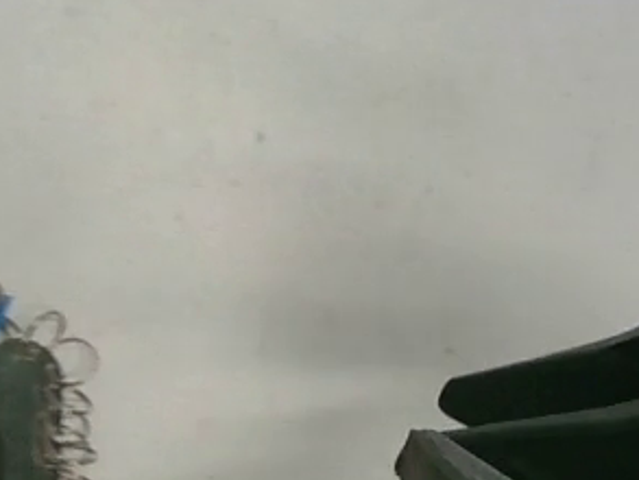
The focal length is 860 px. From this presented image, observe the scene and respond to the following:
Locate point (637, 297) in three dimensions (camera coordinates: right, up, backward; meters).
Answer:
(0.247, -0.047, -0.697)

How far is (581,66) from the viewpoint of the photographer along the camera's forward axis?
66.2 centimetres

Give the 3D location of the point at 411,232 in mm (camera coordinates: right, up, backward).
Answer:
(55, 3, -540)

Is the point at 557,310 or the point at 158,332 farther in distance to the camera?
the point at 557,310

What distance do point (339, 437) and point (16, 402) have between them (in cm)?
19.6

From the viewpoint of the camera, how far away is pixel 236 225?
45.7 cm

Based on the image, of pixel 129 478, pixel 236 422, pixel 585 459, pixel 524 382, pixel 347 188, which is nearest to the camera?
pixel 585 459

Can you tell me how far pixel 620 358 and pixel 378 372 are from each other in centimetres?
21.7

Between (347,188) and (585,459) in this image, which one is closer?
(585,459)

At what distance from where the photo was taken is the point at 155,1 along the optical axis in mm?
438

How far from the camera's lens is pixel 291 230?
48.1cm

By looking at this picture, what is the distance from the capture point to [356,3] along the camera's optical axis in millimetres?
524

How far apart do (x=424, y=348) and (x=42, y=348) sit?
0.25 meters

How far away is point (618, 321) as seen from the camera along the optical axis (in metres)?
0.68

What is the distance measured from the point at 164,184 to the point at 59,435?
134mm

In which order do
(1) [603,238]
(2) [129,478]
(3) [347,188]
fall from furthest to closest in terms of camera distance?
(1) [603,238], (3) [347,188], (2) [129,478]

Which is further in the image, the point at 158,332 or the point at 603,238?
the point at 603,238

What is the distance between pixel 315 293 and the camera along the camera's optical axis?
48.8 centimetres

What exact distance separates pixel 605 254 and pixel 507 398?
37.6 cm

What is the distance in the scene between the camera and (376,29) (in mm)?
533

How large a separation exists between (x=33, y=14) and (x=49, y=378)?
0.17 m

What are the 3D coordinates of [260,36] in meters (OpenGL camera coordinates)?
(-0.033, 0.109, -0.477)

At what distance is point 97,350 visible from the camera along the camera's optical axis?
40.0 centimetres
